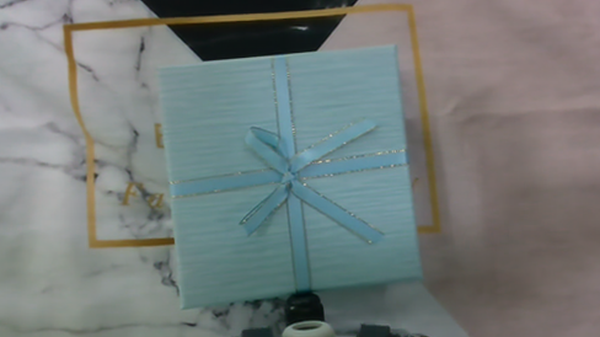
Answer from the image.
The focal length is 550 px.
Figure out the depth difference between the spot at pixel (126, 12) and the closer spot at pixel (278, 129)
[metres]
approximately 0.069 meters
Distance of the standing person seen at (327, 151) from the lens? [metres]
There isn't a standing person in this view.
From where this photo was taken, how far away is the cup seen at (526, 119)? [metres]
The camera can't see the cup from here.
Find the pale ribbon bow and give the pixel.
(294, 181)
